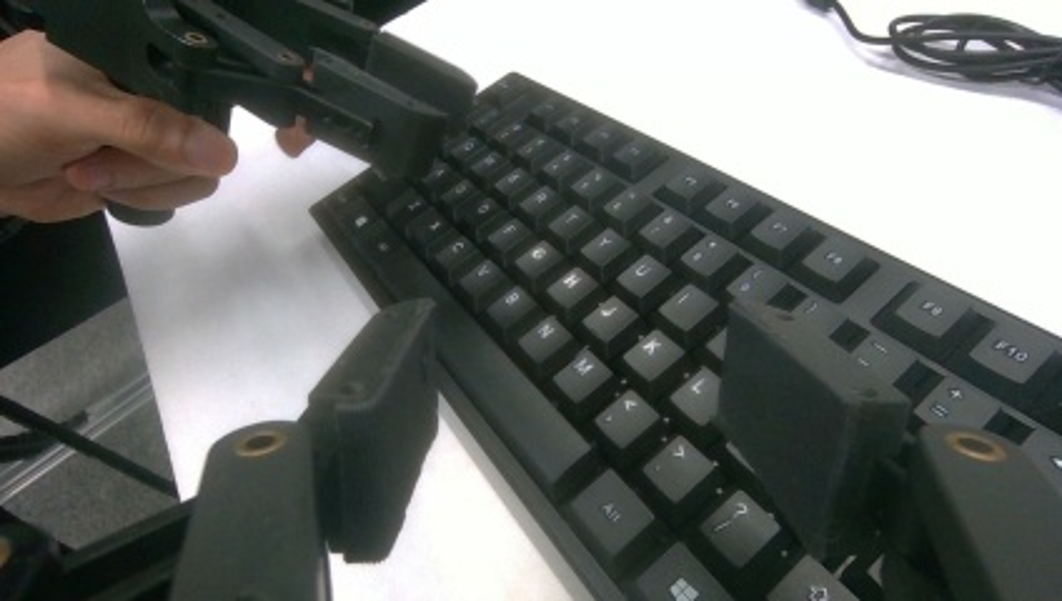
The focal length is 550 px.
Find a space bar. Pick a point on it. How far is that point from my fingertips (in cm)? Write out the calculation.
Where the fingertips would meet: pixel (573, 332), depth ≈ 11.2 cm
Space bar: pixel (547, 444), depth ≈ 15.1 cm
Ahead = object depth - fingertip depth = 15.1 - 11.2 = 3.9 cm
Right of the fingertips ≈ -0.4 cm
Down from the fingertips ≈ 3.3 cm
Distance = √(ahead² + right² + down²) = √(3.9² + (-0.4)² + 3.3²) = 5.1 cm
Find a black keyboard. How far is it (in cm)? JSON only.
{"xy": [584, 244], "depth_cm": 19.7}
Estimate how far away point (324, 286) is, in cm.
24.5
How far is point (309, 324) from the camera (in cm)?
23.3
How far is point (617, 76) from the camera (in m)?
0.294
